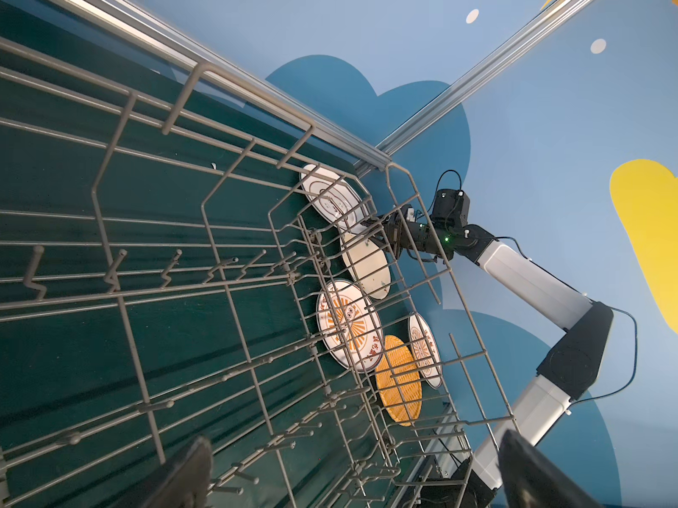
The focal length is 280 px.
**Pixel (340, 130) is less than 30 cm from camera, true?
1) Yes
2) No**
2) No

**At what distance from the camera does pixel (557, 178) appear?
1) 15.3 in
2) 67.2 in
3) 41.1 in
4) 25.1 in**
4) 25.1 in

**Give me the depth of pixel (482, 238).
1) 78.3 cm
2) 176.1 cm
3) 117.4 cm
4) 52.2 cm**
4) 52.2 cm

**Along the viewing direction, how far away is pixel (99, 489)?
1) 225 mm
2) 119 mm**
1) 225 mm

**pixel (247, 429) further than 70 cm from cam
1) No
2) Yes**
1) No

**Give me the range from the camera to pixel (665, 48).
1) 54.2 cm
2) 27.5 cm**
1) 54.2 cm

